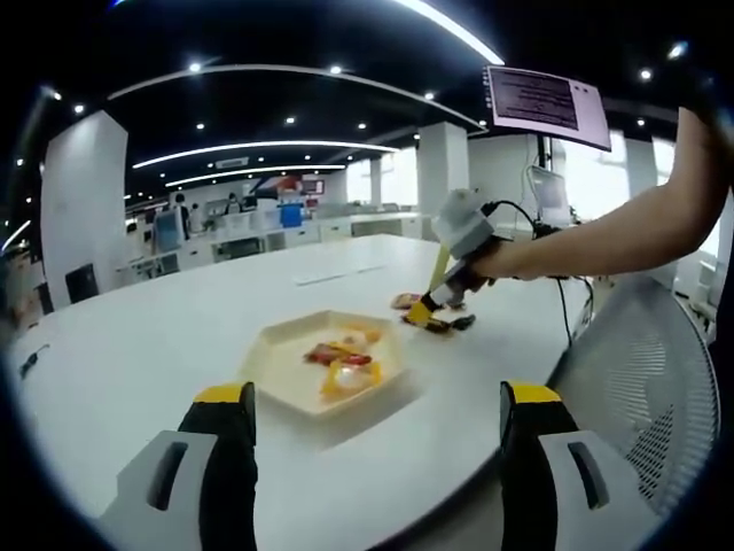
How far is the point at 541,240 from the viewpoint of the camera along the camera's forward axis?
244 mm

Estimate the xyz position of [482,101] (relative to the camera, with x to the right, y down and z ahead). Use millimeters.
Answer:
(1705, -2873, 2885)

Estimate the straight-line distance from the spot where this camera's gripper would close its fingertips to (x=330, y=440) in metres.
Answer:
0.127

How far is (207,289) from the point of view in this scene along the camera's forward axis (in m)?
0.614

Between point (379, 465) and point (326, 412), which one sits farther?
point (326, 412)

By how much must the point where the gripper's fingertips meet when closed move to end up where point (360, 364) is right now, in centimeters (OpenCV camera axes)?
(-1.7, 5.0, 15.1)

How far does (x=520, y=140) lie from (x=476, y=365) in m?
5.047

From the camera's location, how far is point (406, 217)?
10.350 feet

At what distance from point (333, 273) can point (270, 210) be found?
2.030 meters

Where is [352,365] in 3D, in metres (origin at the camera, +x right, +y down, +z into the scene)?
(-0.028, 0.099, 0.266)

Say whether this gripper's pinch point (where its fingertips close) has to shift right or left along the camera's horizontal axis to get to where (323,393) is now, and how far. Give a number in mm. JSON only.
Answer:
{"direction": "left", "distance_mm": 54}

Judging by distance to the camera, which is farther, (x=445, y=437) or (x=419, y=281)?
(x=419, y=281)

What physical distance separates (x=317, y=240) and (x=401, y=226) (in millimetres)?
1170

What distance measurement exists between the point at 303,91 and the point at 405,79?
4.720 ft

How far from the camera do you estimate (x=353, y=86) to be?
2.643 meters

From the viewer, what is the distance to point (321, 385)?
0.846ft

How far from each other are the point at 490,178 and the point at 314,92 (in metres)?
3.654

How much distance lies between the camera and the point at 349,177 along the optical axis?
209.56 inches

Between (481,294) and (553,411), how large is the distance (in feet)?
1.586

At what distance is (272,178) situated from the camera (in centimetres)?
516.1

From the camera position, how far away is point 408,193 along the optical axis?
4.937m

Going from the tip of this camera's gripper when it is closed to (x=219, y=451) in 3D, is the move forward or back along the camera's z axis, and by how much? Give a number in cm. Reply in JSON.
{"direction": "back", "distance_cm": 7.4}

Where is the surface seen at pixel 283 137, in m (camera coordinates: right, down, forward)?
(-1.909, -2.903, 4.104)

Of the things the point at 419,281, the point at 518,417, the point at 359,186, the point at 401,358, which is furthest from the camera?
the point at 359,186

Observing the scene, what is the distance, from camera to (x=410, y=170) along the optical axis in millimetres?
4834

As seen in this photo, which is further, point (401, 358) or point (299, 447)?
point (401, 358)

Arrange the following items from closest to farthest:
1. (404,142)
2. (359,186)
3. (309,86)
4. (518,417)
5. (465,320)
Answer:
(518,417) → (465,320) → (309,86) → (404,142) → (359,186)
